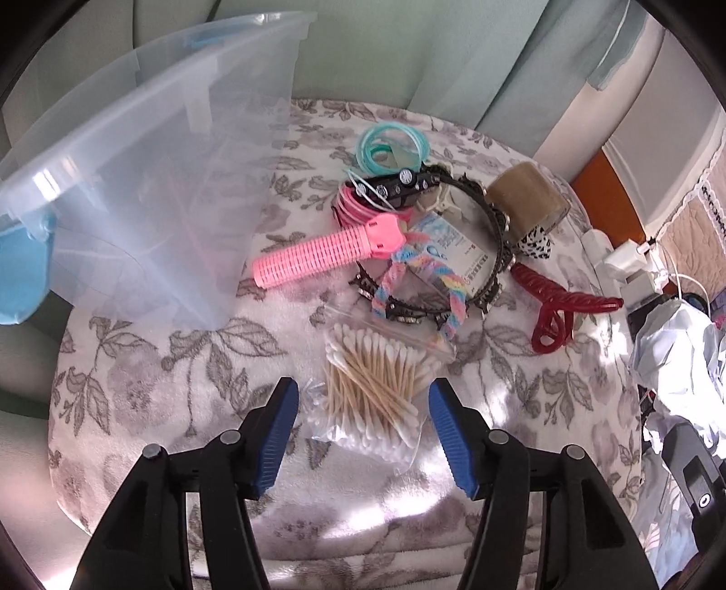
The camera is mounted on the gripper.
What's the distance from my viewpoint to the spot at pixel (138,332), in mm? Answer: 162 millimeters
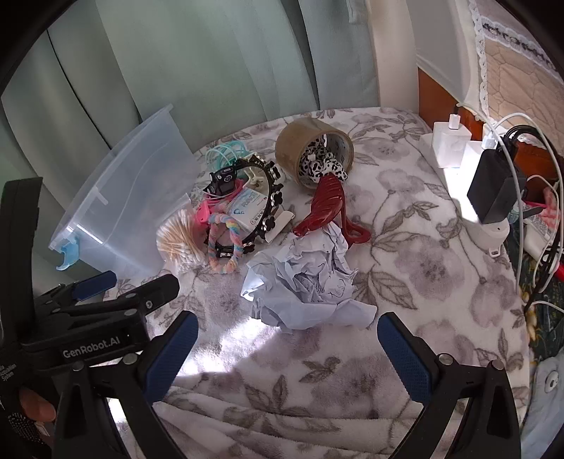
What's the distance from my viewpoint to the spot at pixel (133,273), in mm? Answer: 291 millimeters
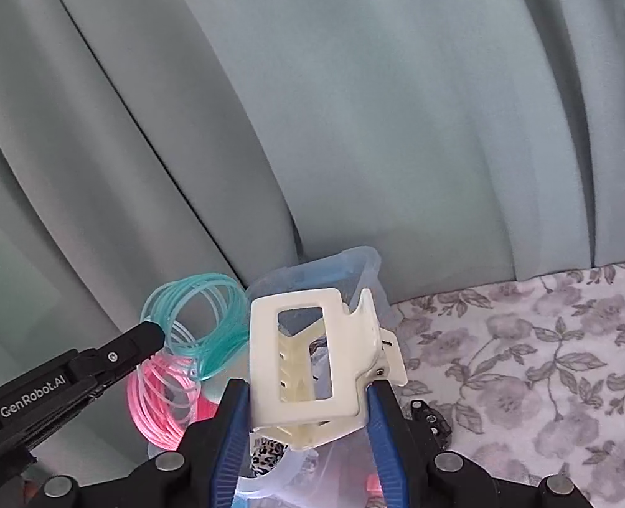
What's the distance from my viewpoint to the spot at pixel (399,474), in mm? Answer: 71 millimeters
